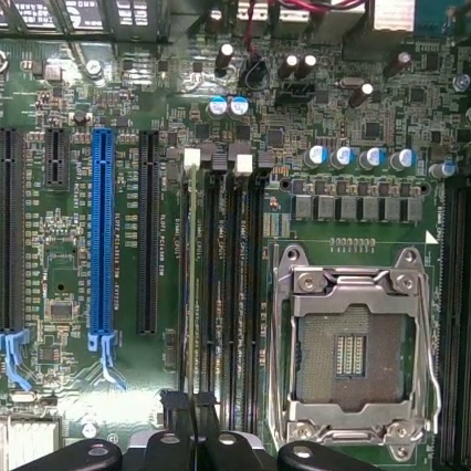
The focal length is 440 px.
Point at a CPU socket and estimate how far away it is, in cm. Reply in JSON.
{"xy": [351, 353], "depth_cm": 20.4}
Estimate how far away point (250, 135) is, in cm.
20.1
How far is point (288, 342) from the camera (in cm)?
20.4
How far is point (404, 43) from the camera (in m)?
0.201
